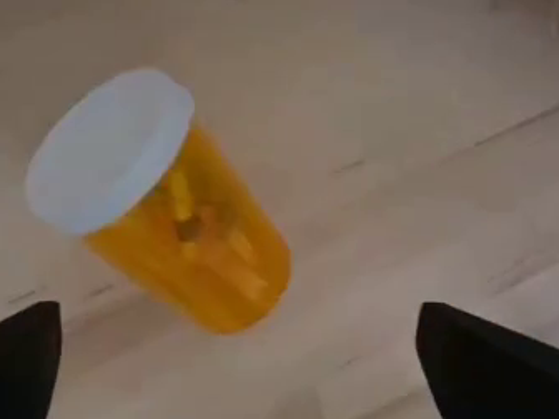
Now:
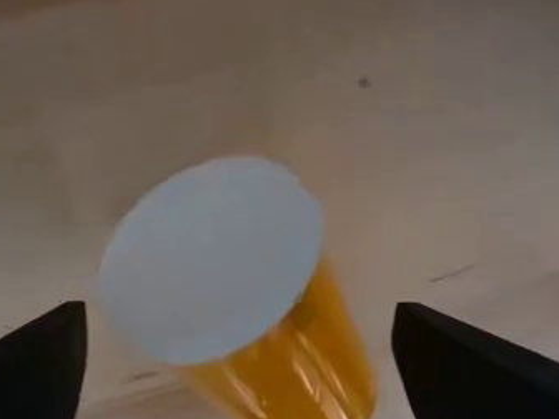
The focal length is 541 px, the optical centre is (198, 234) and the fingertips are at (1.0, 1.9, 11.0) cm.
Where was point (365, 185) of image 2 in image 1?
[253, 88]
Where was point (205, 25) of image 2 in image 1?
out of view
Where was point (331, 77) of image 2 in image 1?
out of view
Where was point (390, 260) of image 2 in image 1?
[292, 156]
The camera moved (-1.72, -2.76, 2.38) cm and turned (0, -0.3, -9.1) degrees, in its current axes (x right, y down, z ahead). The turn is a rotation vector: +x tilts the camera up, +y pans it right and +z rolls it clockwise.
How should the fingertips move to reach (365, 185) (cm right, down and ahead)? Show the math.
Same point in image 1: (253, 88)
Lens distortion: small
Without the rotation = (253, 88) rotated by (0, 0.3, 9.1) degrees = (278, 99)
Disparity in x = 278 - 365 = -87 px
Pixels from centre = 278 - 198 = 80 px
Depth = (focal length · move right - pixels from centre · move ahead) / disparity = (541 · (-1.72) - 80 · 2.38) / (-87) = (-930.52 - 190.4) / (-87) = -1120.92 / (-87) = 12.9 cm
Right of the camera = (x - centre x) · depth / focal length = (365 - 198) · 12.9 / 541 = 4.0 cm
Down from the camera = (y - centre y) · depth / focal length = (185 - 234) · 12.9 / 541 = -1.2 cm
From the fingertips = (right, down, depth) - fingertips = (4.0, -1.2, 12.9) - (1.0, 1.9, 11.0) = (3.0, -3.1, 1.9) cm
Between the fingers? no
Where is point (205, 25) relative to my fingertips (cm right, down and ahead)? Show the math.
Same point in image 1: out of view, so can't triangulate
Depth by eye ≈ 10.3 cm
Right of the camera = (x - centre x) · depth / focal length = (205 - 198) · 10.3 / 541 = 0.1 cm
Down from the camera = (y - centre y) · depth / focal length = (25 - 234) · 10.3 / 541 = -4.0 cm
From the fingertips = (right, down, depth) - fingertips = (0.1, -4.0, 10.3) - (1.0, 1.9, 11.0) = (-0.9, -5.9, -0.7) cm
Between the fingers? no
